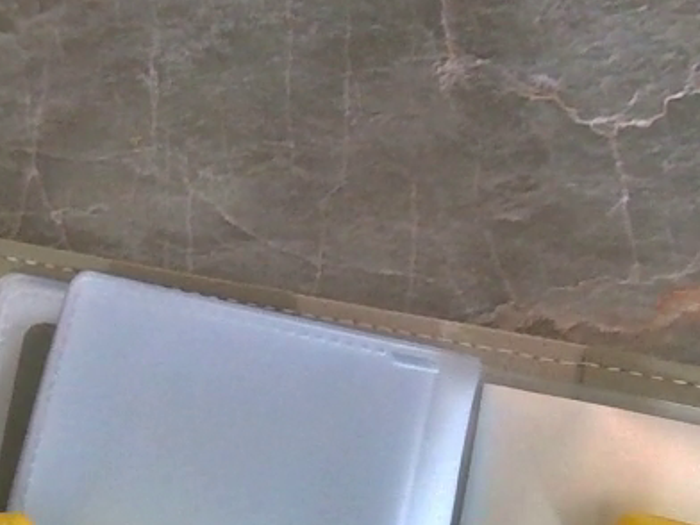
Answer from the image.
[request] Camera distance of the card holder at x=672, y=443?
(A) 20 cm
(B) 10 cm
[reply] B
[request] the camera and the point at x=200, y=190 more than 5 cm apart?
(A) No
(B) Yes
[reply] B
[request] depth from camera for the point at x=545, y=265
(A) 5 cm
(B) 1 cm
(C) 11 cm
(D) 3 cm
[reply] C
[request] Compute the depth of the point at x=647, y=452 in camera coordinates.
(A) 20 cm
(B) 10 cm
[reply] B
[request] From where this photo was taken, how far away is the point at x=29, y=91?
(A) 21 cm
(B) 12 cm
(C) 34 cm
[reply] B
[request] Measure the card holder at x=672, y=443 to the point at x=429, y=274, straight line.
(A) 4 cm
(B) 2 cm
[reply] A
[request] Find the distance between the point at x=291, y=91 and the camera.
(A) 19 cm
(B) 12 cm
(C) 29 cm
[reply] B
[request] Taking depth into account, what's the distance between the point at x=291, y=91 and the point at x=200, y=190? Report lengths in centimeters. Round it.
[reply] 2 cm
